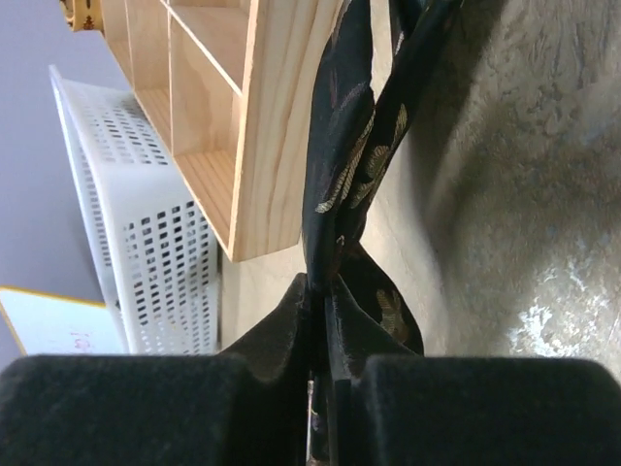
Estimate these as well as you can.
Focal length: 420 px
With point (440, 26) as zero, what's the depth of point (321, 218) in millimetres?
Just about -28 millimeters.
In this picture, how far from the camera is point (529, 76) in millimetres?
Somewhere near 128 millimeters.
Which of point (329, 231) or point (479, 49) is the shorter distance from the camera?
Should be point (329, 231).
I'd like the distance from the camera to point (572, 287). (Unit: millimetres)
Maybe 131 millimeters.
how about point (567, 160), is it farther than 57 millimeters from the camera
yes
